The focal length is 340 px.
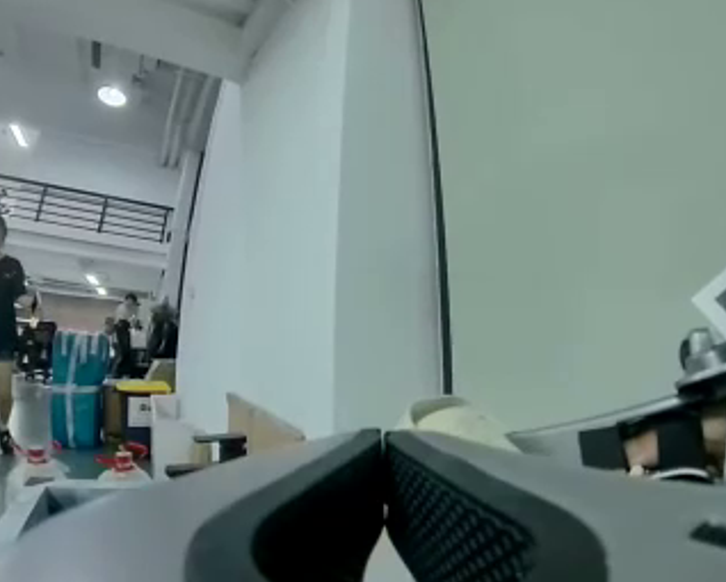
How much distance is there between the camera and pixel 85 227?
540.4 cm

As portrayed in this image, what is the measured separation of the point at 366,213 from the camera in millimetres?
616

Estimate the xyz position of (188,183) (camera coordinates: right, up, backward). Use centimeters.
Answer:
(-335.9, 200.7, -602.8)

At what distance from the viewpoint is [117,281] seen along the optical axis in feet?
18.907

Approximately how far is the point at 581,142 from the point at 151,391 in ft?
9.465

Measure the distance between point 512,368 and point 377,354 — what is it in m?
0.226

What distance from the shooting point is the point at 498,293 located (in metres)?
0.566

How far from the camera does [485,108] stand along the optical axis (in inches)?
24.16

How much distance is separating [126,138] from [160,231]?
1998mm

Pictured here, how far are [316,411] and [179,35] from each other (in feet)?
6.855

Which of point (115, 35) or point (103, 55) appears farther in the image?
point (103, 55)

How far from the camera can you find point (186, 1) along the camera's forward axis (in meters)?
1.436

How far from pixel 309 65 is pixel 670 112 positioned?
979 millimetres

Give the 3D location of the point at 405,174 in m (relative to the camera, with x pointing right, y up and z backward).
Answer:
(0.088, 0.245, -0.691)

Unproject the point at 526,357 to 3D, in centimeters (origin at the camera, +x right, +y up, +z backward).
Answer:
(25.8, -10.8, -51.0)

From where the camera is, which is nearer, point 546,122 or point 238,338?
point 546,122

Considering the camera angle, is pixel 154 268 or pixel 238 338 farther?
pixel 154 268

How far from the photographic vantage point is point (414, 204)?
693 millimetres

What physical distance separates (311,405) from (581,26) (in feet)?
2.707

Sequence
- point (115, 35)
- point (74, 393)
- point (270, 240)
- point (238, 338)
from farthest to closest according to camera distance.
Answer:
point (74, 393), point (115, 35), point (238, 338), point (270, 240)

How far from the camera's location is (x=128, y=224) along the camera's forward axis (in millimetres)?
5880

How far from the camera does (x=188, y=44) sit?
1.538 meters

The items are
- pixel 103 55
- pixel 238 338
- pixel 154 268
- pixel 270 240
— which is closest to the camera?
pixel 270 240
